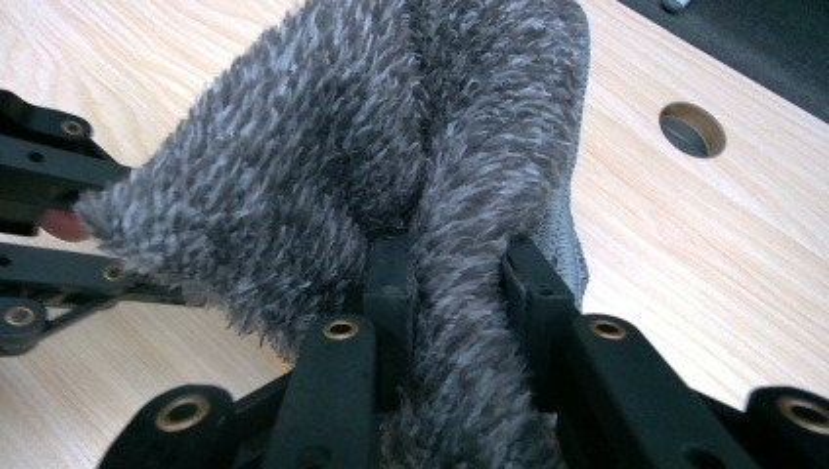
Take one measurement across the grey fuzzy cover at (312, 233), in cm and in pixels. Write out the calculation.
Physical span ≈ 12.0 cm
Opposite edges: (92, 233), (573, 233)
Span in pixels = 573 - 92 = 481 px
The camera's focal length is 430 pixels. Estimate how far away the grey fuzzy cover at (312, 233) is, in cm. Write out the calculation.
Distance from the camera = focal length * physical span / span in pixels = 430 * 12.0 / 481 = 10.7 cm
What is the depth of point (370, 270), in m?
0.085
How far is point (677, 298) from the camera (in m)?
0.247
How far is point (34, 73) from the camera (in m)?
0.260
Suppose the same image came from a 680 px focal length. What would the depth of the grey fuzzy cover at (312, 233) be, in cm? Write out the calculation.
Distance from the camera = focal length * physical span / span in pixels = 680 * 12.0 / 481 = 17.0 cm
